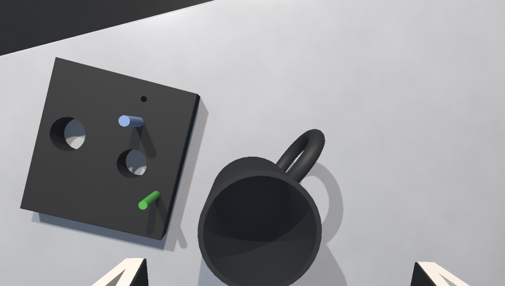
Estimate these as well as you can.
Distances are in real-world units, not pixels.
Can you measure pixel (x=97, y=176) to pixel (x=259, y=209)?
about 12.9 cm
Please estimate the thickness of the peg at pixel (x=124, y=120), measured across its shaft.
about 0.7 cm
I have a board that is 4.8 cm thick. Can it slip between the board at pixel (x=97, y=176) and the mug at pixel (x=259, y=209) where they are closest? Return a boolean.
false
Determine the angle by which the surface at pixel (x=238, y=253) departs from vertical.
about 0 degrees
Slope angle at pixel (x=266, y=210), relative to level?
about 0 degrees
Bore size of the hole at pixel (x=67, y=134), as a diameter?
about 2.6 cm
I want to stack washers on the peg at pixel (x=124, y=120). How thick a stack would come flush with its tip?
about 3.0 cm
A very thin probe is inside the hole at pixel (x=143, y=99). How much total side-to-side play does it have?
about 0.5 cm
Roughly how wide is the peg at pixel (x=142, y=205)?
about 0.6 cm
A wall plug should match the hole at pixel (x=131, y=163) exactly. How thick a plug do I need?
about 2.2 cm
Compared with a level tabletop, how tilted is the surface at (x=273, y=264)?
about 90 degrees
